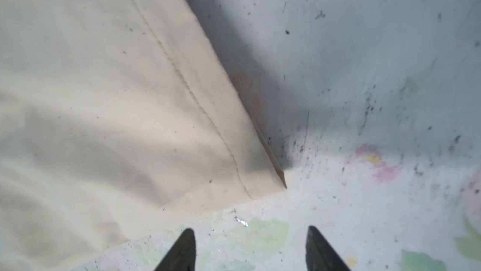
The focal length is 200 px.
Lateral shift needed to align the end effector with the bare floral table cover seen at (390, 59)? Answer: Looks like 8.2 cm right.
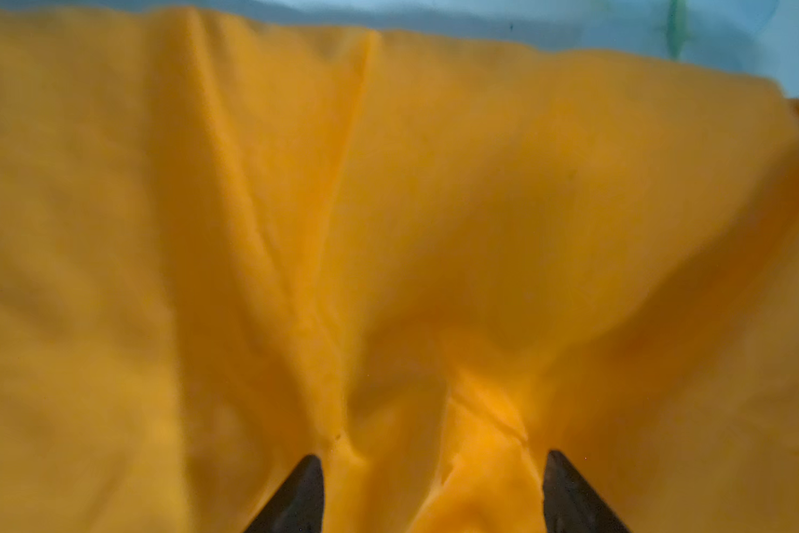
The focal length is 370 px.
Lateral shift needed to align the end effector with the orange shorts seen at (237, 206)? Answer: Looks like 5.3 cm left.
